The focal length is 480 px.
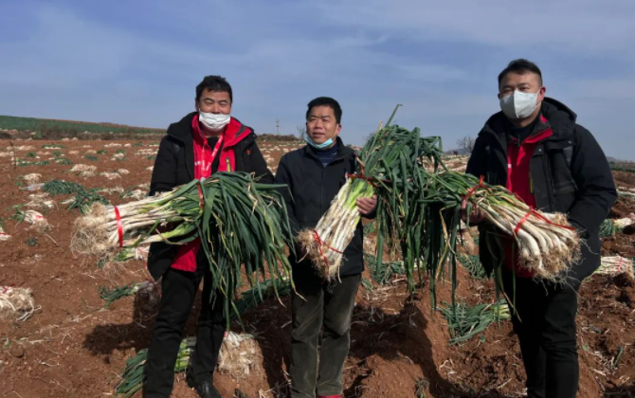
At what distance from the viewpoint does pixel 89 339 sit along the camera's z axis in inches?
129

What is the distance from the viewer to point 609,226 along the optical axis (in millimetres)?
6316

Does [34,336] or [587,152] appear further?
[34,336]

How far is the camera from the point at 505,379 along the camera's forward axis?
126 inches

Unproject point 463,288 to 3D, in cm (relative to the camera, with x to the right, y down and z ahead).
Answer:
(141, 86, 466)

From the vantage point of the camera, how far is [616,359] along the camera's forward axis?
132 inches

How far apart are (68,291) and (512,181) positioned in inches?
149

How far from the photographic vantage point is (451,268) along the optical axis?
271cm

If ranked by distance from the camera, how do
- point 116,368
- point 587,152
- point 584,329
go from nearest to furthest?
1. point 587,152
2. point 116,368
3. point 584,329

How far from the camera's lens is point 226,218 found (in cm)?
237

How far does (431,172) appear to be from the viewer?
8.79 feet

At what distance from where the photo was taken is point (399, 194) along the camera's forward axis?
2.51 metres

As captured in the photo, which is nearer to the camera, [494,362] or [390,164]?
[390,164]

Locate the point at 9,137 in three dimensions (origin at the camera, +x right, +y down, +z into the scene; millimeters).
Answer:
(-14850, -2952, 23328)

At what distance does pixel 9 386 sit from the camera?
9.15 ft

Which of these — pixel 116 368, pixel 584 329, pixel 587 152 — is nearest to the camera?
pixel 587 152

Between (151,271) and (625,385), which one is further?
(625,385)

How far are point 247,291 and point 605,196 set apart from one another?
254 cm

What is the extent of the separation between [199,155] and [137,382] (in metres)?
1.38

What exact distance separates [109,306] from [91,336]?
1.79 feet

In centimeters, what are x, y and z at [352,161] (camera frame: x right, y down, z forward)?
(20, -21, 275)

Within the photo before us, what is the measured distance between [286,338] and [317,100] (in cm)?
186

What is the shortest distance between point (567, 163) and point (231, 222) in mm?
1635
